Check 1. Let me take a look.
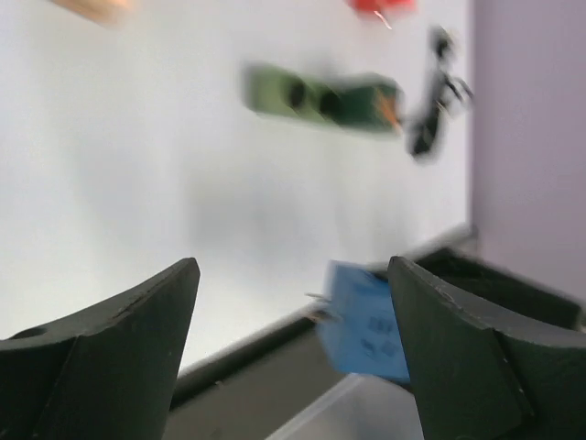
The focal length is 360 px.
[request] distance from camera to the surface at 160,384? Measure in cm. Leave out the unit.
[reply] 10.7
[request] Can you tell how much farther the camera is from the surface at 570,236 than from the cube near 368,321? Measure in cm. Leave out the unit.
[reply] 49.4
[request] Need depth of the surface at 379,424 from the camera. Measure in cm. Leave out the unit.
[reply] 66.7
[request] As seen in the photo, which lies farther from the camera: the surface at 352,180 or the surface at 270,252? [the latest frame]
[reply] surface at 352,180
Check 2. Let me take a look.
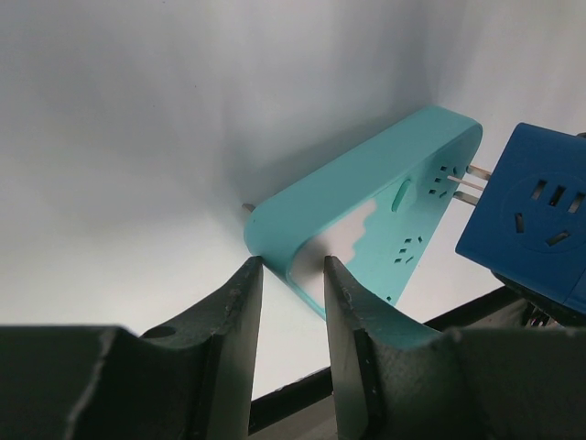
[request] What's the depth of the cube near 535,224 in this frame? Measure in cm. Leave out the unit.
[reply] 13.7
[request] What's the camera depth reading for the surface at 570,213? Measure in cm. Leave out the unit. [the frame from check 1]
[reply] 69.8
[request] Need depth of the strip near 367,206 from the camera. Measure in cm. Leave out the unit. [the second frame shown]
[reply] 14.9
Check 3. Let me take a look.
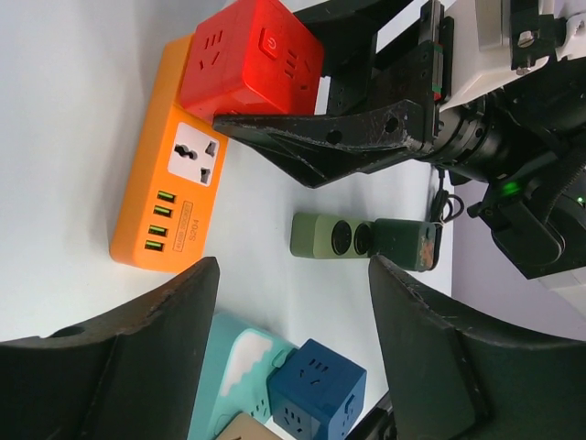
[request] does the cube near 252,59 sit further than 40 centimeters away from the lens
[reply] nope
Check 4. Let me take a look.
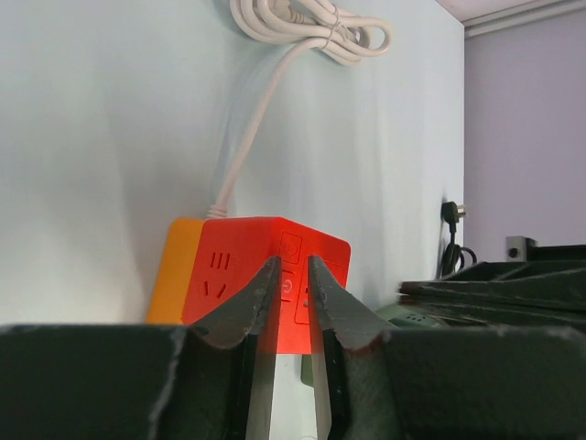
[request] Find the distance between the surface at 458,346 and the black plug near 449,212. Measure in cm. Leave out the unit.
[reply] 63.4
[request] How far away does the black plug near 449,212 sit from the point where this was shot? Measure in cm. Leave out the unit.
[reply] 61.5
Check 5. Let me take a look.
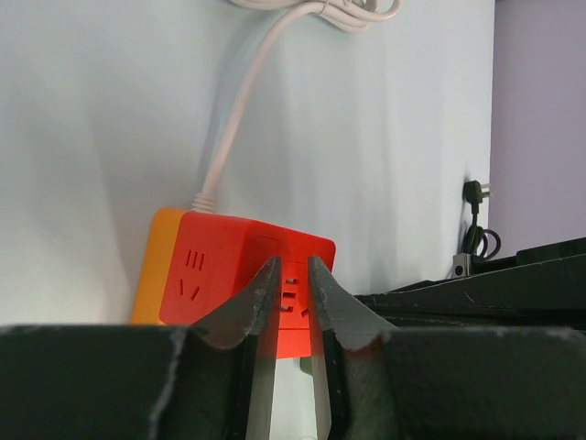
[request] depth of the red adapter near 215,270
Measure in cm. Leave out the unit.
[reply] 14.1
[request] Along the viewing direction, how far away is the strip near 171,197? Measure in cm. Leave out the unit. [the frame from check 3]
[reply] 21.8
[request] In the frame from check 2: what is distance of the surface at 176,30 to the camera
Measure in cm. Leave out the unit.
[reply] 12.5
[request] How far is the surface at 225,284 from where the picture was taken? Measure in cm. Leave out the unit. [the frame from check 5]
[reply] 13.5
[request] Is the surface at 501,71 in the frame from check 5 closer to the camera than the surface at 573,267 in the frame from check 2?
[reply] nope
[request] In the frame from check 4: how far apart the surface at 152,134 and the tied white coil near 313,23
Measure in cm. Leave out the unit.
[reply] 16.0
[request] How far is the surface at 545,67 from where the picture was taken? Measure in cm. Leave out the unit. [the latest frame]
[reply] 61.0
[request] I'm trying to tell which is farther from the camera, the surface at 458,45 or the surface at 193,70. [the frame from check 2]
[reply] surface at 458,45
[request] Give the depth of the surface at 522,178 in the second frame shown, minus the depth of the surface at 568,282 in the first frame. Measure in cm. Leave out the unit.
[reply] -59.2
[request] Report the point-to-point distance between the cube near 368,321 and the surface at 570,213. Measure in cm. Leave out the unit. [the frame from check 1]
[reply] 69.8
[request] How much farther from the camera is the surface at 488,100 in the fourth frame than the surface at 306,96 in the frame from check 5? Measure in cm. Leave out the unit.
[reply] 41.3
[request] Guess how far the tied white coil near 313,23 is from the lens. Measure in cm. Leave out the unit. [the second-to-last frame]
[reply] 27.8
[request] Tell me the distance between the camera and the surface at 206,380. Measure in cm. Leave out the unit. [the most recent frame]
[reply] 4.3
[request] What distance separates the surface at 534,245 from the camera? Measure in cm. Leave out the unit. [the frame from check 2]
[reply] 13.7
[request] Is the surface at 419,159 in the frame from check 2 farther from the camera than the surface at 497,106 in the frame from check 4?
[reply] nope
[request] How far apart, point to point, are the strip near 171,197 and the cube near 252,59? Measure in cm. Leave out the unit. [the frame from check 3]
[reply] 9.4
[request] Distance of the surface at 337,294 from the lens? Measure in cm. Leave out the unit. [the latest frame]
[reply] 9.9
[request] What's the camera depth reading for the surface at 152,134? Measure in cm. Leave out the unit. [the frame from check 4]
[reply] 20.0
